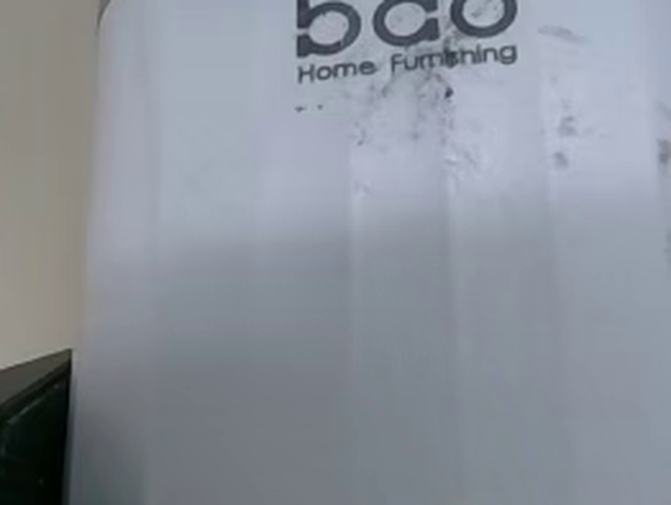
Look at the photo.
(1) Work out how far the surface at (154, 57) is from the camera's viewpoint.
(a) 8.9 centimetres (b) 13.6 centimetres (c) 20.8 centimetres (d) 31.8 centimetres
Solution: a
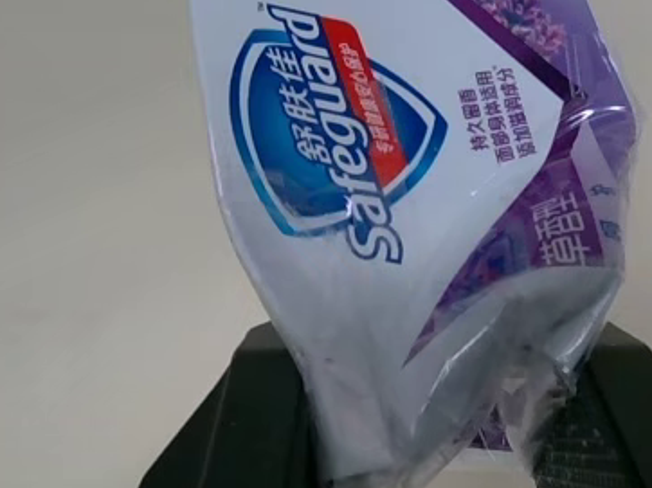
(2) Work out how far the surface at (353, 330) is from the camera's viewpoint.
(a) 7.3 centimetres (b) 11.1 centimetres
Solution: a
